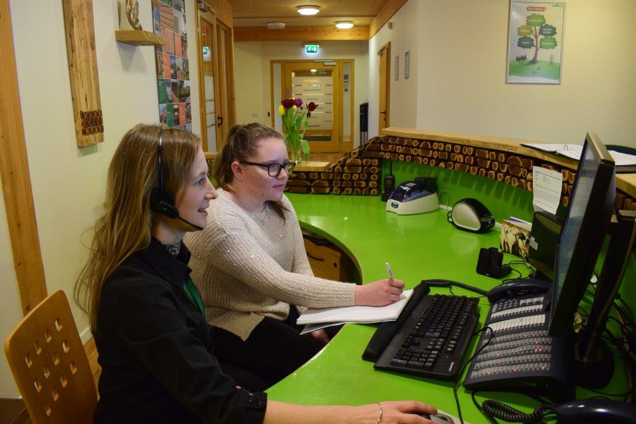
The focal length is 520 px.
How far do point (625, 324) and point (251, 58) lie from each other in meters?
10.9

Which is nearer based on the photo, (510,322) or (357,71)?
(510,322)

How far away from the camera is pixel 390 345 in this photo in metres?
1.26

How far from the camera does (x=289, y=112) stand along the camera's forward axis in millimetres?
3596

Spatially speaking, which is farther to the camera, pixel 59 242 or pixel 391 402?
pixel 59 242

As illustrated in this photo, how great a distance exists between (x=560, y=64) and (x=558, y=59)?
59mm

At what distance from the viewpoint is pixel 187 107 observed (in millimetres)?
5102

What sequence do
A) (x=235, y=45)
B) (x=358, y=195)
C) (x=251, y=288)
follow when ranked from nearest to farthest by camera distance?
1. (x=251, y=288)
2. (x=358, y=195)
3. (x=235, y=45)

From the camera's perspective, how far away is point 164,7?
4.41 metres

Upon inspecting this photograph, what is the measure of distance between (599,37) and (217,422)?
5.59 m

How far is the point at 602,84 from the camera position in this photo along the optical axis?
5316 millimetres

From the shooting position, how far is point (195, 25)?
213 inches

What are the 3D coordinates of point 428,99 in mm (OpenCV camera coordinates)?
(1132, -1161, 5359)

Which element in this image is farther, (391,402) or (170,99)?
(170,99)

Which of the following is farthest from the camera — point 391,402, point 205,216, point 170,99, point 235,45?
point 235,45

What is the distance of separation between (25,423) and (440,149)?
2.36 m

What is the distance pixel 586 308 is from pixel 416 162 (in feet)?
5.40

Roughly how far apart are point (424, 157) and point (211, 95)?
4.25 m

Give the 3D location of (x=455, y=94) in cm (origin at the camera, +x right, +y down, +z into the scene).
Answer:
(141, -121, 536)

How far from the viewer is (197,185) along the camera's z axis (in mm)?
1165

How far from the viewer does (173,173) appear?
1.12 meters

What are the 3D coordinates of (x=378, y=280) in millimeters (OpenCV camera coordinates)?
(184, 210, 1587)

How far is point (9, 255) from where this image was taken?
2.24 meters
